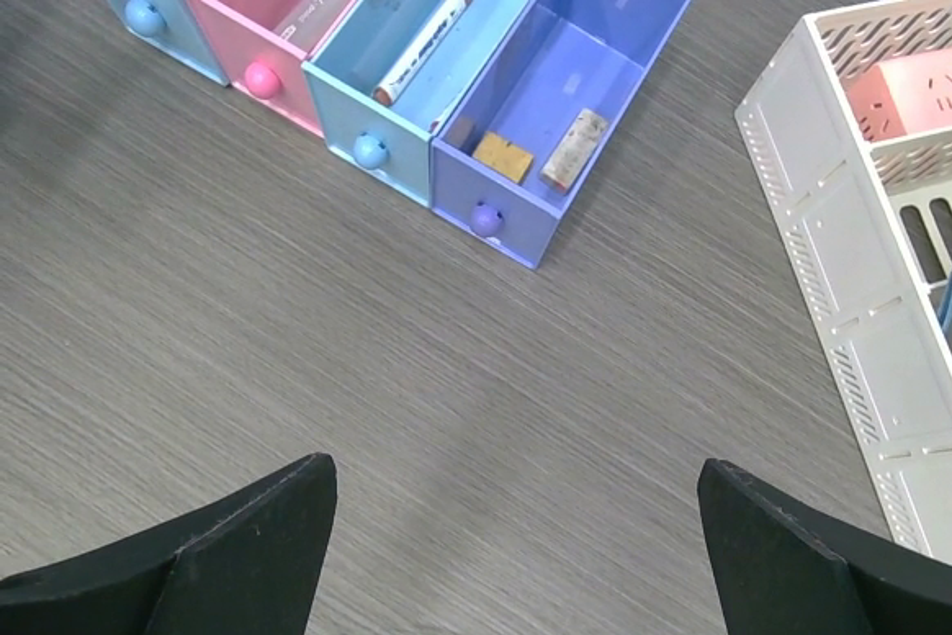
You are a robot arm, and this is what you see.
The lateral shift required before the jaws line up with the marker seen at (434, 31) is 56 mm to the left.
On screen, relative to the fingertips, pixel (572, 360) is higher.
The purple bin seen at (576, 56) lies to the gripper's right.
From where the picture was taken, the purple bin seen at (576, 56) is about 419 mm away.
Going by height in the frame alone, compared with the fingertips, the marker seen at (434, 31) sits higher.
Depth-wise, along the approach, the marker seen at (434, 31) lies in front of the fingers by 347 mm.
